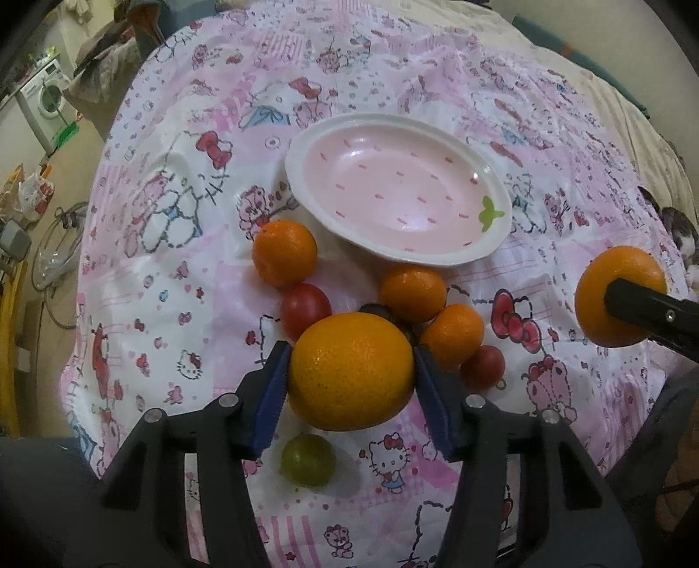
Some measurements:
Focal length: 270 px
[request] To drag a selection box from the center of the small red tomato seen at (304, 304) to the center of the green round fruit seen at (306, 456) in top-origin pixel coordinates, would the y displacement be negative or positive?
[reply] positive
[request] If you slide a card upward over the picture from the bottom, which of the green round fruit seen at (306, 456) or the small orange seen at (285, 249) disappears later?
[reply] the small orange
